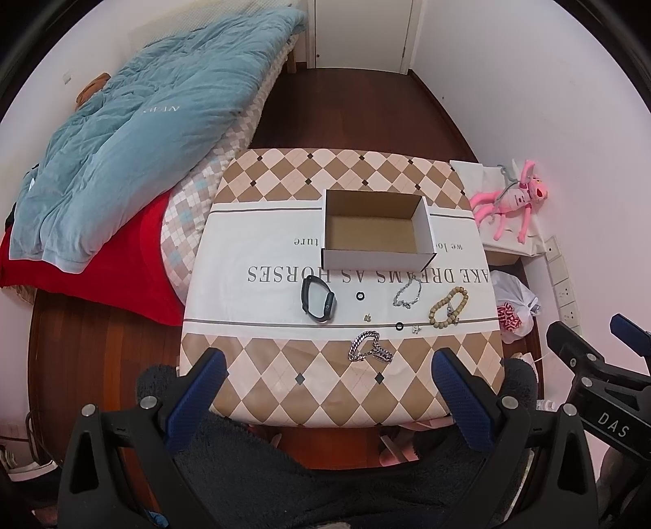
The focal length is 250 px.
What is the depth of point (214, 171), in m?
0.508
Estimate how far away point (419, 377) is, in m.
0.354
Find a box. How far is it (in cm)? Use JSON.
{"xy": [371, 230], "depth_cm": 45.4}
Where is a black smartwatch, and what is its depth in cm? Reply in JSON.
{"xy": [328, 307], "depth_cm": 37.1}
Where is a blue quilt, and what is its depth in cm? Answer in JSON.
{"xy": [161, 112], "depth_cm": 37.1}
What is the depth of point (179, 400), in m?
0.067
